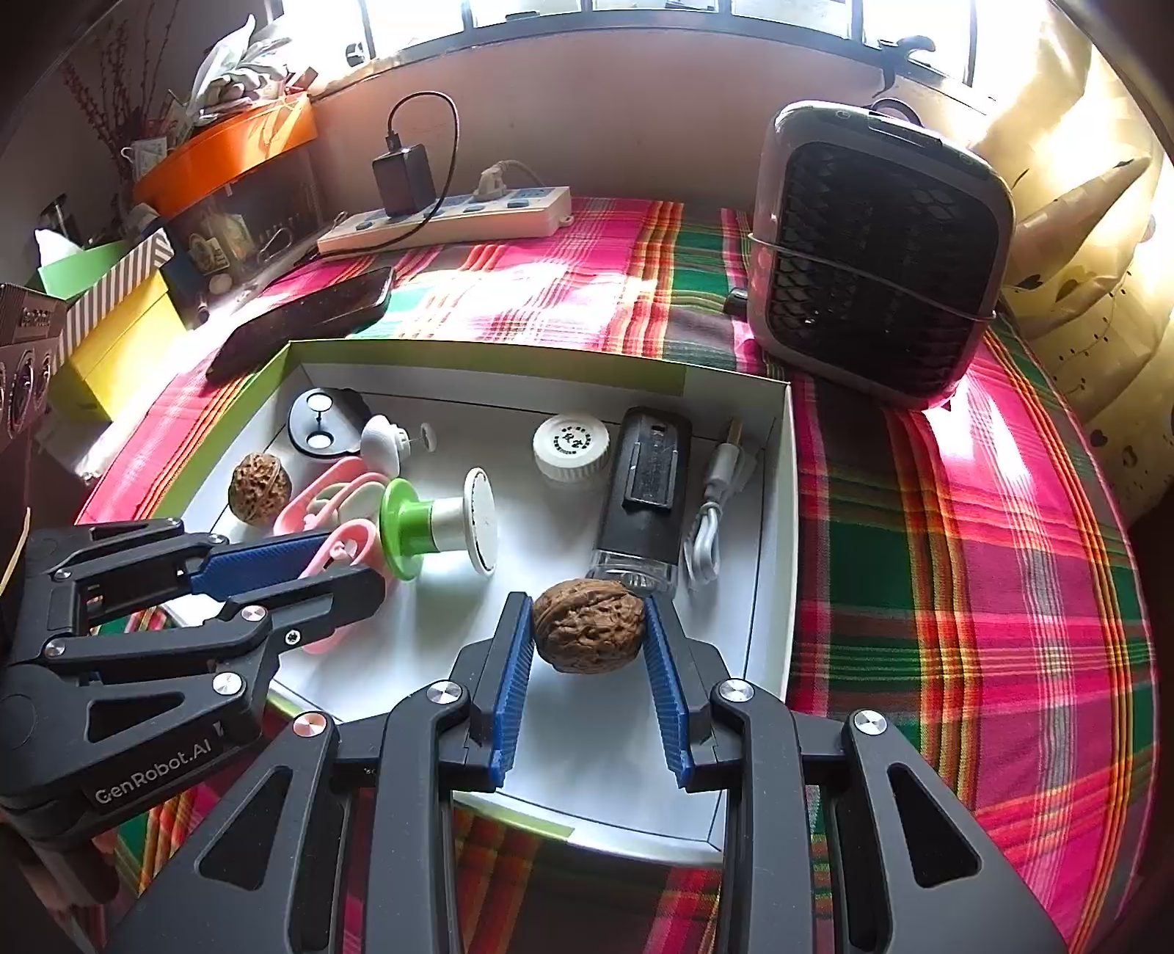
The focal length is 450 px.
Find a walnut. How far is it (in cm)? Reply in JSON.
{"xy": [589, 635], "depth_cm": 10.5}
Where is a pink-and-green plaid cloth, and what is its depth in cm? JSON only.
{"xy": [954, 551], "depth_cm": 13.5}
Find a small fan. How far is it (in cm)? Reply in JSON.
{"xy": [877, 254], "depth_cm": 13.3}
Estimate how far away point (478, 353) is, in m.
0.171
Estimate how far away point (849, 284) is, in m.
0.149
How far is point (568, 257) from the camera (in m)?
0.293
